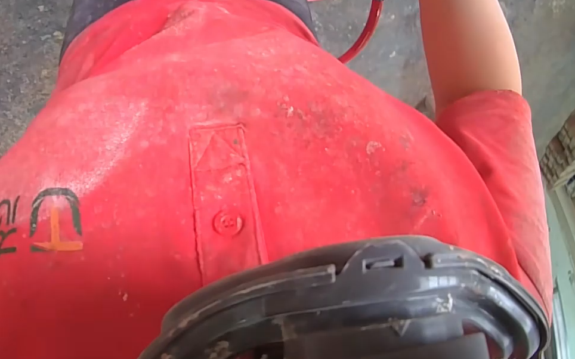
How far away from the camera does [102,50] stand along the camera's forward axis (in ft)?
0.974

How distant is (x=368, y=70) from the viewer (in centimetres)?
162.4

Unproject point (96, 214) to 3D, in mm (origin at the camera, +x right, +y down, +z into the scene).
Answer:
(-80, 16, 140)

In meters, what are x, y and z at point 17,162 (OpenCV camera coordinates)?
(-0.128, -0.006, 0.141)

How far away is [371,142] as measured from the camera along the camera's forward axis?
18.4 centimetres

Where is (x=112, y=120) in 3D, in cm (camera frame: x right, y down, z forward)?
(-8.1, -2.7, 15.6)

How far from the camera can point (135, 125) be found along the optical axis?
160 millimetres

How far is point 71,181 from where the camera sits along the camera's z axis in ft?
0.460

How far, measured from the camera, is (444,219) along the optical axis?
17.7 centimetres

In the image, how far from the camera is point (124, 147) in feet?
0.504

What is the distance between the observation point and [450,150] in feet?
0.712

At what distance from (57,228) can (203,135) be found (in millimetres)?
83

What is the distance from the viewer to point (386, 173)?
0.182 metres
